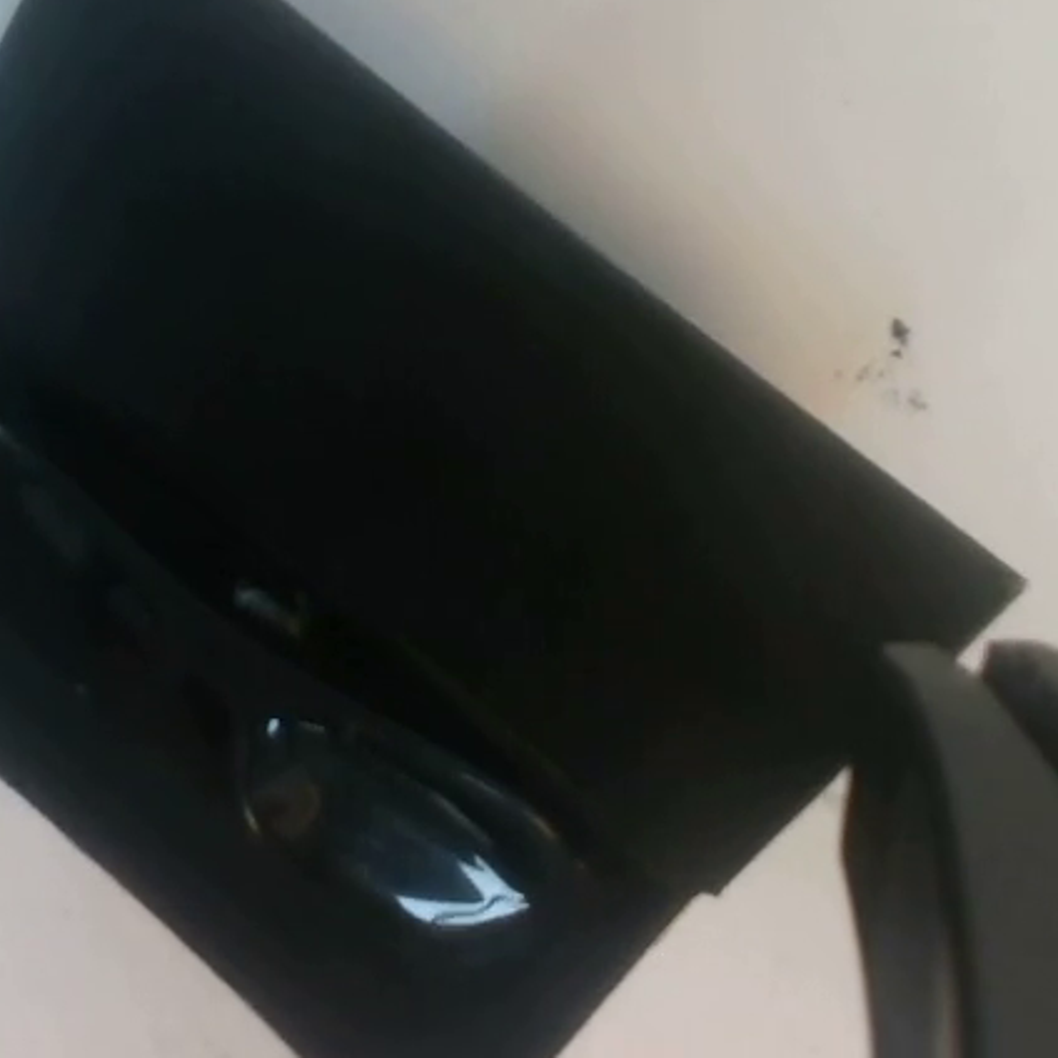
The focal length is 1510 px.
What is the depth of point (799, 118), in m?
0.27
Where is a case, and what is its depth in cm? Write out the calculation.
Location: (432, 485)
Endpoints: (77, 842), (558, 227)
Size in pixels = √((558 - 77)² + (842 - 227)²) = 781 px
Real size ≈ 13.1 cm
Depth = focal length · real size / size in pixels = 1510 · 13.1 / 781 = 25.3 cm
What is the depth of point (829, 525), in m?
0.23
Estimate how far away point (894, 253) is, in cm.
26.7
